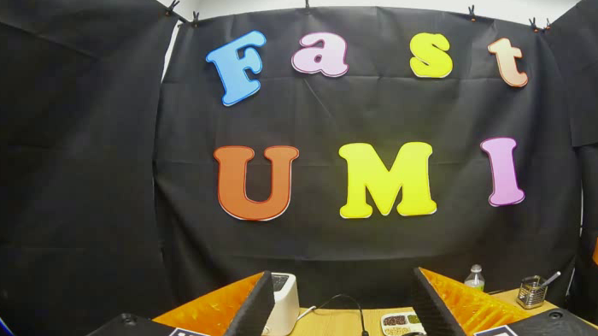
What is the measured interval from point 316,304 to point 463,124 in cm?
91.9

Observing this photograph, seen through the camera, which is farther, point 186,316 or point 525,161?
point 525,161

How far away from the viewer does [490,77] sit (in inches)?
32.69

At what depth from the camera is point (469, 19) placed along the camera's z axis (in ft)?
2.860

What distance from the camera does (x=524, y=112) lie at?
0.763 metres

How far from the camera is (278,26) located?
3.273ft

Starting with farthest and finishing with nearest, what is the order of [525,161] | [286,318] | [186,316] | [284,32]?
[284,32] → [525,161] → [286,318] → [186,316]

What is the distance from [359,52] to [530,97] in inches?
28.94

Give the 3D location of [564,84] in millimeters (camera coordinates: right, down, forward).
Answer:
(1172, -425, 732)

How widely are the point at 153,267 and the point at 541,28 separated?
2.142 meters

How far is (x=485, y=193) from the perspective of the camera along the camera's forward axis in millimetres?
801

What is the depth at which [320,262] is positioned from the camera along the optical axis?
88.9 cm

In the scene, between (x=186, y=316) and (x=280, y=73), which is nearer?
(x=186, y=316)

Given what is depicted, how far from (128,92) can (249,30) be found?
57.2 cm

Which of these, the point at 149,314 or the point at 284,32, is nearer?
the point at 149,314

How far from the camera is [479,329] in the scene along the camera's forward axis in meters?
0.069

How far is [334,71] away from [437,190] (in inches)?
24.41

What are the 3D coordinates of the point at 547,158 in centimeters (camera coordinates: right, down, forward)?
(96.6, -2.8, 74.7)

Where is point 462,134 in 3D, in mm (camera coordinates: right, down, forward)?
(579, -133, 841)

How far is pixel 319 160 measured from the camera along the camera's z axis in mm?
932

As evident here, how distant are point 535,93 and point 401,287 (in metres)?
1.021

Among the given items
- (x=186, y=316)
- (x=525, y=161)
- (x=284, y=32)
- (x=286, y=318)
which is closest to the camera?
(x=186, y=316)

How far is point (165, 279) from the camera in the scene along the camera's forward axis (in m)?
0.904
